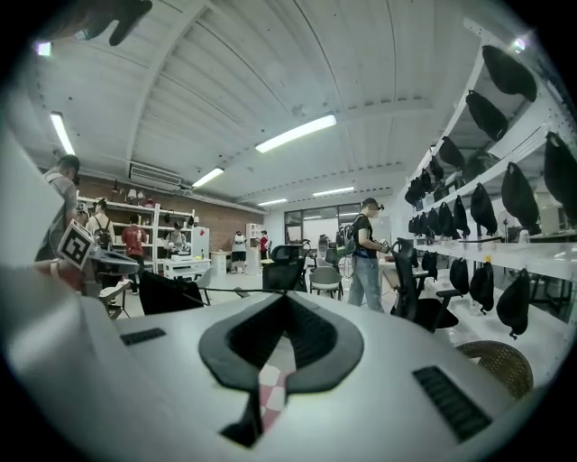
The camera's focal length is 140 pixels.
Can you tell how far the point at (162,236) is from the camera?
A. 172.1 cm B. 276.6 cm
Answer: B
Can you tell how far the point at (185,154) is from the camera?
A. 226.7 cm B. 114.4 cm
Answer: A
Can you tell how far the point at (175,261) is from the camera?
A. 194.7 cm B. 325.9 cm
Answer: A
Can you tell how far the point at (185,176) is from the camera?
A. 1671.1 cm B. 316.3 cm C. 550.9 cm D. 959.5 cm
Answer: B
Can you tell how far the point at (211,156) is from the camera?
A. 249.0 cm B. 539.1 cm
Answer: A
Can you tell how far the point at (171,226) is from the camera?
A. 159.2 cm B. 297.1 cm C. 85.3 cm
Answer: B
